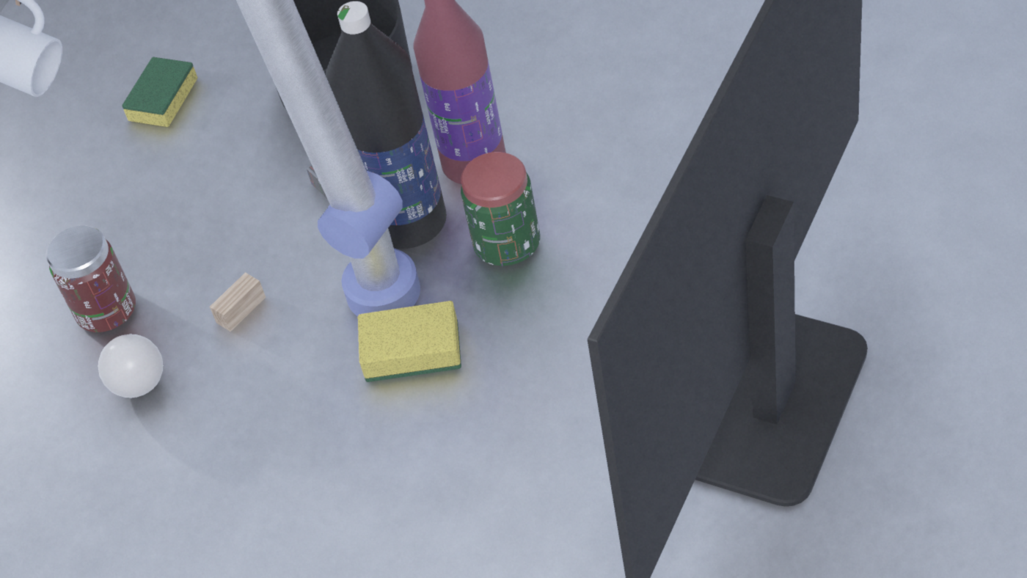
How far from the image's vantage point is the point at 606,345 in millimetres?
1241

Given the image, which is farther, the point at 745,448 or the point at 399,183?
the point at 399,183

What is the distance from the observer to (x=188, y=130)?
6.908 ft

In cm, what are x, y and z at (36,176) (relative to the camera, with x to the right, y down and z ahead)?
(-56.9, -13.4, 208.9)

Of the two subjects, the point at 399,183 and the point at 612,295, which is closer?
the point at 612,295

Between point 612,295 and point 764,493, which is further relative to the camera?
point 764,493

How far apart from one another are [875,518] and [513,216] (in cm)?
48.9

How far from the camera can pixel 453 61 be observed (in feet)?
6.05

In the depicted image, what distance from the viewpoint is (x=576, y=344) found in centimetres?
182.6

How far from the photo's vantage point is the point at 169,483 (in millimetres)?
1781

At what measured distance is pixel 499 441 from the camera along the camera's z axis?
176.1 cm

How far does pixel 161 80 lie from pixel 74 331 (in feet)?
1.20

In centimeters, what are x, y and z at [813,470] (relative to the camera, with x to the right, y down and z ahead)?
(28.8, 17.4, 168.0)

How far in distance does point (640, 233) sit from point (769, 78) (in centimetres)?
46.9

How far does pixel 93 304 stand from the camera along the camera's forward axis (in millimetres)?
1878

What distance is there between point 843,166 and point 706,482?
438 millimetres

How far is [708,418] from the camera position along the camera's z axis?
5.154 ft
